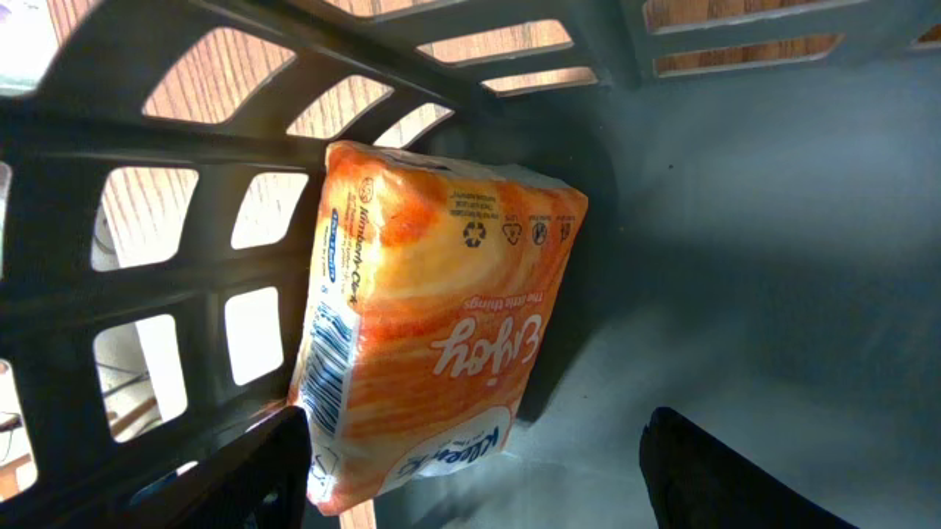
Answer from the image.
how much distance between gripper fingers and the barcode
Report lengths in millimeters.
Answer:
From the fingertips, the distance to the barcode comes to 32 millimetres.
